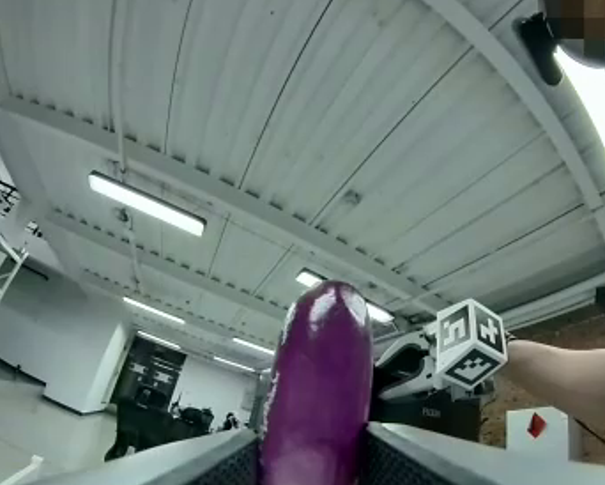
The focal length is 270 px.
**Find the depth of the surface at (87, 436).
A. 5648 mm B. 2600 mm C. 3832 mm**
C. 3832 mm

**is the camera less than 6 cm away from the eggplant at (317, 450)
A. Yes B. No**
B. No

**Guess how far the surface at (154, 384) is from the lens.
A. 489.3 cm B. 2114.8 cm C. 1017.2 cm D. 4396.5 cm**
A. 489.3 cm

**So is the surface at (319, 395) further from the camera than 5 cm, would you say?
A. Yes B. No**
A. Yes

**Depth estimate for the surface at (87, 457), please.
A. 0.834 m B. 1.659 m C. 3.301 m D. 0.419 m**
C. 3.301 m

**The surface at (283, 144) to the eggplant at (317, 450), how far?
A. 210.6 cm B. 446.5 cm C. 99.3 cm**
A. 210.6 cm

